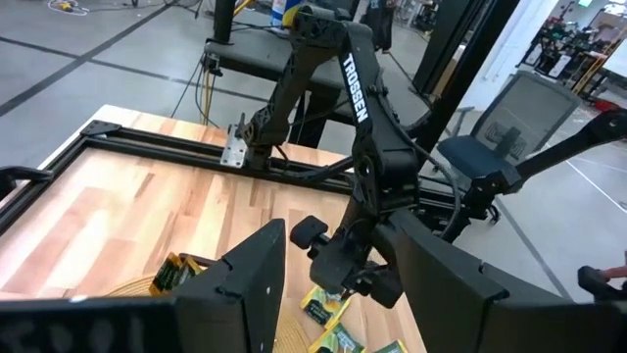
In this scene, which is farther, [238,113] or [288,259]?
[238,113]

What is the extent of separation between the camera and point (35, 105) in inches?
79.55

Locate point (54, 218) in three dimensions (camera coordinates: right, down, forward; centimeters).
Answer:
(-43.9, 6.5, 52.6)

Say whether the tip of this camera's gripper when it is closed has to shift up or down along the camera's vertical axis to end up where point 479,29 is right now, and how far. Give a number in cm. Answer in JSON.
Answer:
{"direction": "up", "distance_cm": 29.2}

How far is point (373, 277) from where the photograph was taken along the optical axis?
445 millimetres

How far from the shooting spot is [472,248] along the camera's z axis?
212.7 cm

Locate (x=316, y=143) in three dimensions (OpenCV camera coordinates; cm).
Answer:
(0.2, -12.7, 112.6)

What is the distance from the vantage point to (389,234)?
0.380 metres

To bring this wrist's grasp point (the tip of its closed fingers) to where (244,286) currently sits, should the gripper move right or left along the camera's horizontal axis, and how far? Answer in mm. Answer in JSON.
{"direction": "left", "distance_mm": 24}

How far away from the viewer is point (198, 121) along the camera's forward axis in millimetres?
2372

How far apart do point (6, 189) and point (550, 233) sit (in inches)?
123.70

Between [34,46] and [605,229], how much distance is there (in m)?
5.126

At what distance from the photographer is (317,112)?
3.443ft

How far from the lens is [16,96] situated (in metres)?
2.036

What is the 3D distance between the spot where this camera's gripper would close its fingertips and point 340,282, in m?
0.318

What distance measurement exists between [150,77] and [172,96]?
0.334 m

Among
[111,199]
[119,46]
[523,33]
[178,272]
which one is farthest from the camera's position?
[523,33]

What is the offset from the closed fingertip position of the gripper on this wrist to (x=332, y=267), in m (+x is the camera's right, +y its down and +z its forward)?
(0.012, 0.097, 0.312)

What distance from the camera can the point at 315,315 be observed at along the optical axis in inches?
20.48

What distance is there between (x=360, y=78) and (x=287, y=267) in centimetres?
35.7

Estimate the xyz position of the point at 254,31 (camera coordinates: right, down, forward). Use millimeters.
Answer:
(-221, -526, 1126)

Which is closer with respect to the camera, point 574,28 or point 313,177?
point 313,177

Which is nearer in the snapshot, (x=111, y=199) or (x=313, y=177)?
(x=111, y=199)

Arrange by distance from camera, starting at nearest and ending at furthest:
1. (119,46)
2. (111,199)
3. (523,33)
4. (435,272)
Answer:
1. (435,272)
2. (111,199)
3. (119,46)
4. (523,33)

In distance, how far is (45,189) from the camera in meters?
0.561

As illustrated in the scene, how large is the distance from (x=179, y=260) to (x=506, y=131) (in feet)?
8.305

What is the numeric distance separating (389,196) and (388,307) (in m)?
0.173
